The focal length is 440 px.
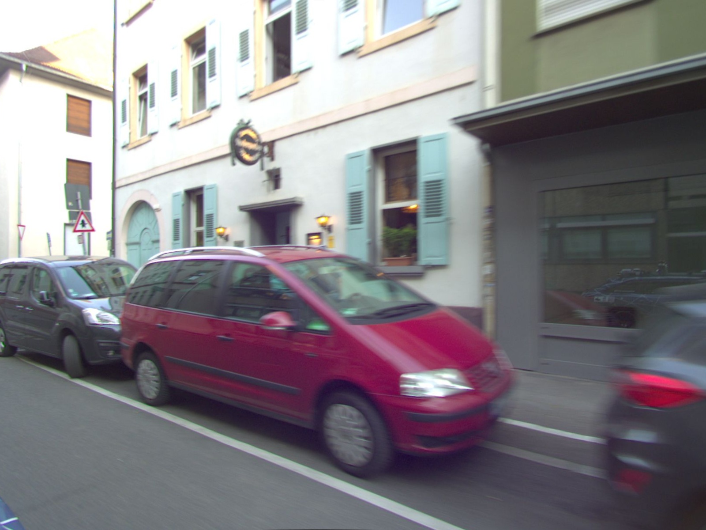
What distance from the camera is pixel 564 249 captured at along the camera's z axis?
18.9 feet

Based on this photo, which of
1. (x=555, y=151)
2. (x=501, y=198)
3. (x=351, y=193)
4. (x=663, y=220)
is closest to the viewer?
(x=555, y=151)

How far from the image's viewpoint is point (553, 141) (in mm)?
5844

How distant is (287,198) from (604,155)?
5203mm

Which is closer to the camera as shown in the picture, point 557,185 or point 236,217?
point 557,185

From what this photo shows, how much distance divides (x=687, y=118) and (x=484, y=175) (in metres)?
2.24

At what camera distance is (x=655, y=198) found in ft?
31.4

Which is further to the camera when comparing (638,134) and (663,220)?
(663,220)

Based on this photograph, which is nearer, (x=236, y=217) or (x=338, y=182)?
(x=338, y=182)

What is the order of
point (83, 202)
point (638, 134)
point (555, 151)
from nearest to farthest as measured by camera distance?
point (638, 134) < point (555, 151) < point (83, 202)

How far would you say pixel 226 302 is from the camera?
402 cm

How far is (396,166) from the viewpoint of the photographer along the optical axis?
8.03m

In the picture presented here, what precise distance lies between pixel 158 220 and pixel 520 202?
9615 millimetres

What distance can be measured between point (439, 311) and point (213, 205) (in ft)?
25.3

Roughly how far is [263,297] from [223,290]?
62 centimetres

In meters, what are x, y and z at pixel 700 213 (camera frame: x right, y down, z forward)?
(6.81, -0.99, 9.17)

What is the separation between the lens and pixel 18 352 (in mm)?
7770

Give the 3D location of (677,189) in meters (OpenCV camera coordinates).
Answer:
(6.51, -1.49, 9.36)

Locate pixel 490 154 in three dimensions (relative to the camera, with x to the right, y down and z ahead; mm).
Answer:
(1898, -1494, 6300)

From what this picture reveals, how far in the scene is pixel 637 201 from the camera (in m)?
9.80

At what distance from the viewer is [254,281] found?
447 cm

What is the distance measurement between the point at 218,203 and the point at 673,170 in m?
8.41

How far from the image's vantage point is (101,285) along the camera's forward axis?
793cm
